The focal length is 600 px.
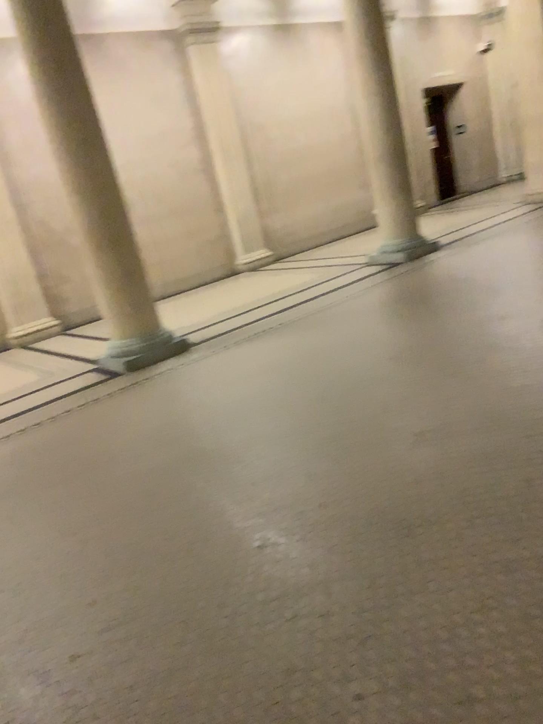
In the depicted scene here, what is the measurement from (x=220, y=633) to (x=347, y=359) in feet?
9.09

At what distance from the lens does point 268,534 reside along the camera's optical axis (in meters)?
2.55

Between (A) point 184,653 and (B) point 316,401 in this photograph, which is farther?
(B) point 316,401

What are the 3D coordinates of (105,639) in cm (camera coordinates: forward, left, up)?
(215, 59, -102)

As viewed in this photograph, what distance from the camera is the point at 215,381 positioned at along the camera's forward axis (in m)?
4.83

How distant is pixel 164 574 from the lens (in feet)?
8.03

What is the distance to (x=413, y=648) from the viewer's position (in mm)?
1799

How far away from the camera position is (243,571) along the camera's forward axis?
234cm

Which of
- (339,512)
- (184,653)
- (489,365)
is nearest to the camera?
(184,653)

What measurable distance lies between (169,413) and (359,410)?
1491 mm

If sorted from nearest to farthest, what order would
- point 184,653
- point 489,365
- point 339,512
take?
point 184,653 < point 339,512 < point 489,365

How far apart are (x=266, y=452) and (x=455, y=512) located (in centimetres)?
123

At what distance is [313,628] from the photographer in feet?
6.49

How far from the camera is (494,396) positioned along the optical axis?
3.35 metres

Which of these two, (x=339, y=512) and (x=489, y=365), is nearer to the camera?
(x=339, y=512)

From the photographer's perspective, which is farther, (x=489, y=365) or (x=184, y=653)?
(x=489, y=365)

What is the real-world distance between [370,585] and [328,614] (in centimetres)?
19

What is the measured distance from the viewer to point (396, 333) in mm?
4855

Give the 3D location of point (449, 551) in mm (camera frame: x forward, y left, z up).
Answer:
(2176, -648, -713)

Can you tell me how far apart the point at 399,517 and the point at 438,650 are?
28.2 inches

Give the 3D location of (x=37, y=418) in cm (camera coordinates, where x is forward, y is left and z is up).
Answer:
(492, 190, -53)

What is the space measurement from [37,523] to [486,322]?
339 cm

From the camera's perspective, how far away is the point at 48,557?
9.16ft
